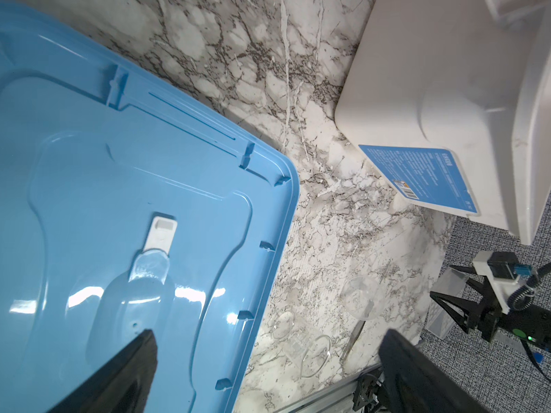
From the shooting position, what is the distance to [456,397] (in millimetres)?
63

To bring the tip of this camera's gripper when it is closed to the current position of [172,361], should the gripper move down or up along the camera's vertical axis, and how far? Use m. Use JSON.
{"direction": "down", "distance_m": 0.080}

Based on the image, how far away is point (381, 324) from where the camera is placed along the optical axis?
19.83 inches

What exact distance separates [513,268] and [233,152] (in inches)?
17.94

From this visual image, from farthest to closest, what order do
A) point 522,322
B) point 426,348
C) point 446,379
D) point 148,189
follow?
point 426,348, point 522,322, point 148,189, point 446,379

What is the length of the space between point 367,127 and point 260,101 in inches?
4.63

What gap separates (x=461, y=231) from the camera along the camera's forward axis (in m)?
0.741

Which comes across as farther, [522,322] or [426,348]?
[426,348]

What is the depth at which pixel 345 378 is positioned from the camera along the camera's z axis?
445 millimetres

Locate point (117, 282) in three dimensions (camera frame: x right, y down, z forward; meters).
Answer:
(-0.117, 0.053, 0.166)

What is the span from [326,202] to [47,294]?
0.280 metres

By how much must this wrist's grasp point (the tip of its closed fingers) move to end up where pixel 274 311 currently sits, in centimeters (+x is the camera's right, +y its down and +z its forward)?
(0.3, 7.1, 19.5)

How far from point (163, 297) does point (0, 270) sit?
9.7 centimetres

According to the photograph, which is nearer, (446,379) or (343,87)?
(446,379)

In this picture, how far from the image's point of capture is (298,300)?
0.313 m

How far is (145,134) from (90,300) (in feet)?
0.385

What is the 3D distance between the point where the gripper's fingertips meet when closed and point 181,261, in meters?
0.127

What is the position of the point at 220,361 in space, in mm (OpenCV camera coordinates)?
(-58, 155, 240)

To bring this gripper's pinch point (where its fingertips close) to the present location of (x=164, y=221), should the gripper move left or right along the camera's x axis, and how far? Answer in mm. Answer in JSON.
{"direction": "left", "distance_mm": 83}

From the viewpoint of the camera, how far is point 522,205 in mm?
230

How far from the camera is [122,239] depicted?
16.4 centimetres

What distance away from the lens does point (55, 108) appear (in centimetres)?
13.1

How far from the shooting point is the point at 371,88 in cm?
24.4

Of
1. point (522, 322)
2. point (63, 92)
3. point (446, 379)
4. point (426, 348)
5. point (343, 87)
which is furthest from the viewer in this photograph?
point (426, 348)

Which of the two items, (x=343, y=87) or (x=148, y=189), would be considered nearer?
(x=148, y=189)

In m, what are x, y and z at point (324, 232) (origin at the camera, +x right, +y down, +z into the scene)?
(0.067, 0.034, 0.320)

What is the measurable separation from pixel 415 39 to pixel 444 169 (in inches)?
4.96
